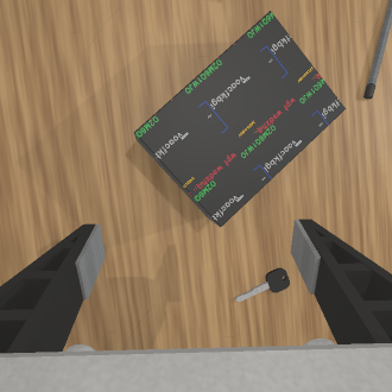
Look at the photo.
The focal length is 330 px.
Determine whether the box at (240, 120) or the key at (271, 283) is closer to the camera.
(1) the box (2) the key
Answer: 1
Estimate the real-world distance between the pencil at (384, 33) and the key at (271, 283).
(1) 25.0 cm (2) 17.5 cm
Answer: 1
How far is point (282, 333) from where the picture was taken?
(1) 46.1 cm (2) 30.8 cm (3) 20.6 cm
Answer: 2
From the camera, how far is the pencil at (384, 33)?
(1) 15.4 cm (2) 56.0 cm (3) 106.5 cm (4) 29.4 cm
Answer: 4
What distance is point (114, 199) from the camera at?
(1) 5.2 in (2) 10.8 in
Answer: 2
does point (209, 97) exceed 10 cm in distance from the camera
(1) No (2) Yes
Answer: 2
